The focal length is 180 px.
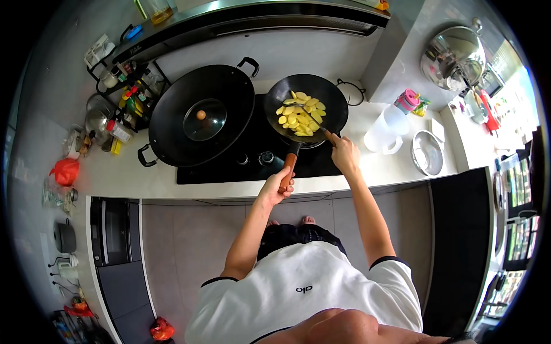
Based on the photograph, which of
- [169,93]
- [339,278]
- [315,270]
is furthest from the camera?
[169,93]

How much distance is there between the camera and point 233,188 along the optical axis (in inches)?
28.67

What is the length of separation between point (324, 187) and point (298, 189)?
10.6 cm

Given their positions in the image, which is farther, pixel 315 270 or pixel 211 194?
pixel 211 194

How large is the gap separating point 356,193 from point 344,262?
182 millimetres

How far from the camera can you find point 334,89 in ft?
2.023

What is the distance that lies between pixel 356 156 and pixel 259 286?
389mm

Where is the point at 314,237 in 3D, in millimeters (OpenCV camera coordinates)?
(122, 210, 526)

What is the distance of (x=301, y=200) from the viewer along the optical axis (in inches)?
55.48

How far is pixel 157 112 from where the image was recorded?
1.980ft

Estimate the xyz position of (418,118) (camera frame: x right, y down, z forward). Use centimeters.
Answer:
(84.2, -30.9, 75.7)

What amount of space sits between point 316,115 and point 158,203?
5.088ft

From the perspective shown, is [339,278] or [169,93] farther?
[169,93]

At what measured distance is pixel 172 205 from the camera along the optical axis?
4.514 feet

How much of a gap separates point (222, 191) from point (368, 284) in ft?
2.116

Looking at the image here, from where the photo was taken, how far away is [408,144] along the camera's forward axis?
28.87 inches

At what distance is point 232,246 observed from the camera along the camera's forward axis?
42.4 centimetres

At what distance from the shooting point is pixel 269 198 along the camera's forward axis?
17.93 inches

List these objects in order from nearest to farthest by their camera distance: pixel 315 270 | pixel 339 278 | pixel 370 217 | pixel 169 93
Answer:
pixel 339 278, pixel 315 270, pixel 370 217, pixel 169 93

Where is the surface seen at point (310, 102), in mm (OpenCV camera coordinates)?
(146, -288, 694)

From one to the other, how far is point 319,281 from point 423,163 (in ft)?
2.735

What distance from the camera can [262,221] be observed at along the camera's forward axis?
0.452 m

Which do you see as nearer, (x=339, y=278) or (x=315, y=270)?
(x=339, y=278)
